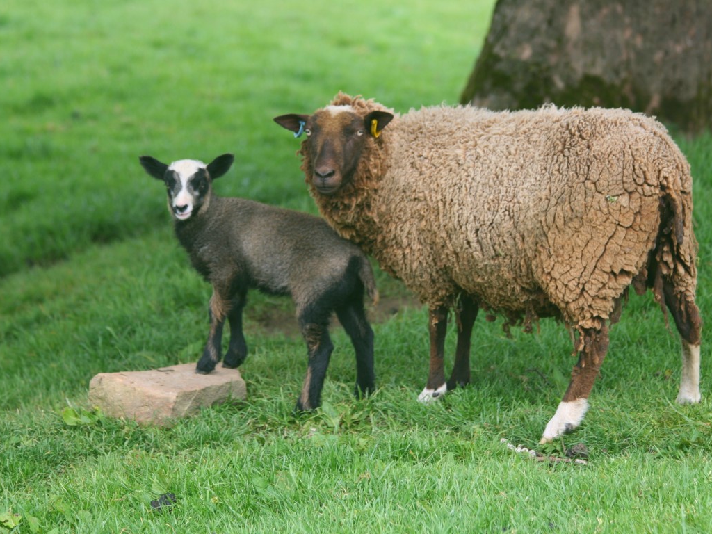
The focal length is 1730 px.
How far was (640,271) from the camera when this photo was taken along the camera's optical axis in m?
9.90

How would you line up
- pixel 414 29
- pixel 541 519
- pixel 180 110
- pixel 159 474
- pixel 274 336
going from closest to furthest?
1. pixel 541 519
2. pixel 159 474
3. pixel 274 336
4. pixel 180 110
5. pixel 414 29

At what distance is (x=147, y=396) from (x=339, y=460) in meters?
2.28

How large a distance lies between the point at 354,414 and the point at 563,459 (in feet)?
5.98

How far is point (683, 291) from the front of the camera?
32.6ft

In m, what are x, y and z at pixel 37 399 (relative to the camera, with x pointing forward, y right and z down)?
(12.57, -2.32, 0.96)

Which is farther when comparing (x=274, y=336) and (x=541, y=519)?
(x=274, y=336)

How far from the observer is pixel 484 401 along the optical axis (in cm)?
1068

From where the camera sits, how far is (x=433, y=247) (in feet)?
35.3

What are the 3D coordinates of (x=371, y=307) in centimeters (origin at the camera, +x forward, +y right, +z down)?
(1491, 14, 35)

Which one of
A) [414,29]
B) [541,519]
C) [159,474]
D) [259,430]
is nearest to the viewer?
[541,519]

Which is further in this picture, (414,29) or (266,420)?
(414,29)

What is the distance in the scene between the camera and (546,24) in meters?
16.9

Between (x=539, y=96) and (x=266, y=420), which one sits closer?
(x=266, y=420)

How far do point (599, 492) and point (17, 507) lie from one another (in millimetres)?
2808

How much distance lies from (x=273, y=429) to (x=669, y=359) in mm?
2689

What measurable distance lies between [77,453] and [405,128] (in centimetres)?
308

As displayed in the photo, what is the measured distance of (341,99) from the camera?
37.9 ft

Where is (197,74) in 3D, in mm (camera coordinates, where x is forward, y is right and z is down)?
(29561, -2708, -3303)

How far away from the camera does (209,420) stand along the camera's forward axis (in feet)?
35.1

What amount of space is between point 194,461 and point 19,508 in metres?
1.30

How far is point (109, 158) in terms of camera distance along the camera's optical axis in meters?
22.9

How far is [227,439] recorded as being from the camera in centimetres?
1031
